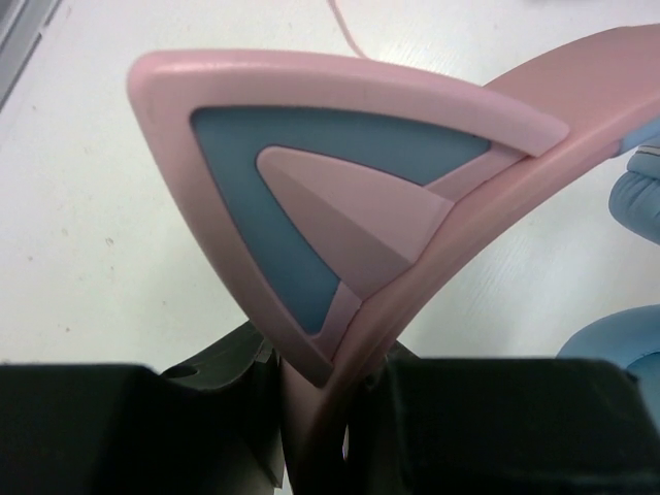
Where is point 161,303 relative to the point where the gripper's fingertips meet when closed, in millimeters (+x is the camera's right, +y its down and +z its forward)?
(-161, 38, 253)

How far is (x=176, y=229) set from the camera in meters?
0.40

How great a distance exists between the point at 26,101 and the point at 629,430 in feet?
1.73

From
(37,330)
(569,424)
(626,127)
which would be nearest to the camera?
(569,424)

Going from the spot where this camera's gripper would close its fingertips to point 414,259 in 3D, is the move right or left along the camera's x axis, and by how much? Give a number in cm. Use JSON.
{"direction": "right", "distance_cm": 2.0}

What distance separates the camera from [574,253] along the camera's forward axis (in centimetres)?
40.6

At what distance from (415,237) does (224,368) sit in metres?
0.04

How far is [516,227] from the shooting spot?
0.41m

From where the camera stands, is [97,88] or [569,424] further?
[97,88]

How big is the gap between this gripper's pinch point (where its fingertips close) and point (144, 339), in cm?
31.7

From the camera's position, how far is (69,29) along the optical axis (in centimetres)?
40.8

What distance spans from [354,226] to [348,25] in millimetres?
408

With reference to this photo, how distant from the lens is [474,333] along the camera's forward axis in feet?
1.33

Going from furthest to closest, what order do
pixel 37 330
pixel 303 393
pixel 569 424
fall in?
pixel 37 330, pixel 303 393, pixel 569 424

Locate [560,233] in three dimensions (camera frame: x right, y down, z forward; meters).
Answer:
(0.238, -0.016, 0.406)

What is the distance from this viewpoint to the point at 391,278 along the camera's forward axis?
0.230 feet

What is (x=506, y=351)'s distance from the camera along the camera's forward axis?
1.328ft

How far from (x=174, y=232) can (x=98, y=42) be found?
209 mm

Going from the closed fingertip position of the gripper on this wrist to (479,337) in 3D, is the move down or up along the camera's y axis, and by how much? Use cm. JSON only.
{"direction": "down", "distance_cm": 7.3}

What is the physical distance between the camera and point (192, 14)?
1.337 ft

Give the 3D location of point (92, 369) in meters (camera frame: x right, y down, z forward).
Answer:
(-0.020, 0.010, 0.034)

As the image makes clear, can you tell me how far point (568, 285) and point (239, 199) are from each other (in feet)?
1.43

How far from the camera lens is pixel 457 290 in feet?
1.33

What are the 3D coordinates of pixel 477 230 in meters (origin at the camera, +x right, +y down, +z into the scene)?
(0.024, -0.003, 0.064)

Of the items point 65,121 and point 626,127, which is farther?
point 65,121

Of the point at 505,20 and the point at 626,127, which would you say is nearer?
the point at 626,127
